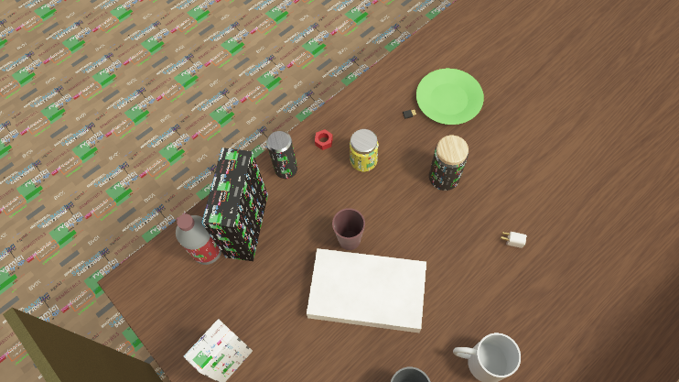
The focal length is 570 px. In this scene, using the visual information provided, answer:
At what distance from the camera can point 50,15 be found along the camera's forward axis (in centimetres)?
239.5

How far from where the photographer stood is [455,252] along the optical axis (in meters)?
1.210

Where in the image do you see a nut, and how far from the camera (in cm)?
(323, 144), 130.6 cm

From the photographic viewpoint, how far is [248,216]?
1.127 meters

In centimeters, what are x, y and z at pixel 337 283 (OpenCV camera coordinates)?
(-0.5, 18.6, 114.9)

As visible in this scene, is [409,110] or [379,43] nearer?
[409,110]

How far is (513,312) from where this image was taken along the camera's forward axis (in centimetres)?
115.3

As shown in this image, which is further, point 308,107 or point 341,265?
point 308,107

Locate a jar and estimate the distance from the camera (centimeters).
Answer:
(448, 162), 115.0 centimeters

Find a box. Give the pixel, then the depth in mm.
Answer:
(236, 204), 1048 mm

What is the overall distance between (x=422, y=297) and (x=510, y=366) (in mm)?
206

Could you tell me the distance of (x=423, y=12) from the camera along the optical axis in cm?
233.0

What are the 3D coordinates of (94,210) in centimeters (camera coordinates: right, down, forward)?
(-86.6, 6.8, 201.3)

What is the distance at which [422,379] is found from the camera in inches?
40.91

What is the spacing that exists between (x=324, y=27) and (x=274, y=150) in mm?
1280

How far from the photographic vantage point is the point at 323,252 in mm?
1177

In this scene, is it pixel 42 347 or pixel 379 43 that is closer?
pixel 42 347

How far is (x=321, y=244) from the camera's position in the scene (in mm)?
1228

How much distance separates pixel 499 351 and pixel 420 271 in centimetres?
21.5

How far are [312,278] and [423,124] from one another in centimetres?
45.8
